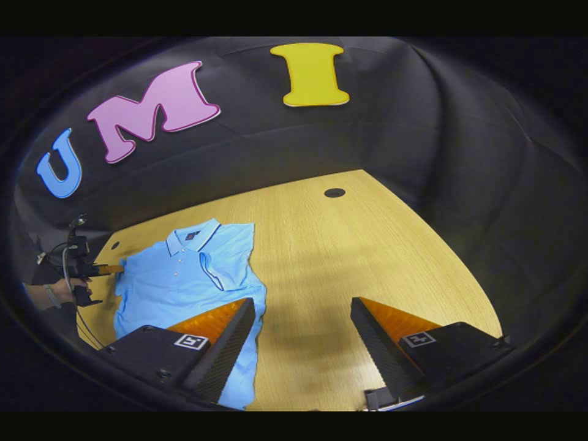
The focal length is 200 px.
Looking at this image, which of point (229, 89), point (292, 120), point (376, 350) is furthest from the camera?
point (292, 120)

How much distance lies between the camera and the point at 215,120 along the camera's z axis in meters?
0.421

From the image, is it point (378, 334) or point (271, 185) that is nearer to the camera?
point (378, 334)

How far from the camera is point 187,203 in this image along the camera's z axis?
63.6 cm

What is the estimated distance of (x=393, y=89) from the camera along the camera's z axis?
0.387 meters

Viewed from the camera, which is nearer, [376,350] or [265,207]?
[376,350]

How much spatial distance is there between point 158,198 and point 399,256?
75.0 centimetres

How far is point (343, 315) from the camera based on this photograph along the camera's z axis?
0.842ft

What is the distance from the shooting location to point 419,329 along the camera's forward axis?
76 mm

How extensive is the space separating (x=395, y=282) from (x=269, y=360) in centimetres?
24.4

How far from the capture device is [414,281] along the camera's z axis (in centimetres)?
26.8

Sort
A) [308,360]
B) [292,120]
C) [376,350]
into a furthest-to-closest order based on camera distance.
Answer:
[292,120] → [308,360] → [376,350]

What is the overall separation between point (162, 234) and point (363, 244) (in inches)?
24.08

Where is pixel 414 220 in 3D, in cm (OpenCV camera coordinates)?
(27.2, -0.1, 38.4)

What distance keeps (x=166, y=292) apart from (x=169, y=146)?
0.435 metres

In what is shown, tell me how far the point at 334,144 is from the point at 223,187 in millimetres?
389

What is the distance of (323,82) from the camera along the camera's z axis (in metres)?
0.384

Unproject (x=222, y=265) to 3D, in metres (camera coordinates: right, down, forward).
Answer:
(-0.151, 0.106, 0.380)

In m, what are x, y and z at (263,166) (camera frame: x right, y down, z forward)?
(-0.097, -0.189, 0.582)

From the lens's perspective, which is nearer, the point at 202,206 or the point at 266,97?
the point at 266,97

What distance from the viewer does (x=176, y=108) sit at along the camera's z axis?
1.154 feet

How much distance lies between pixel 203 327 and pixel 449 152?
0.681 meters

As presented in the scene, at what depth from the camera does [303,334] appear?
0.797 ft
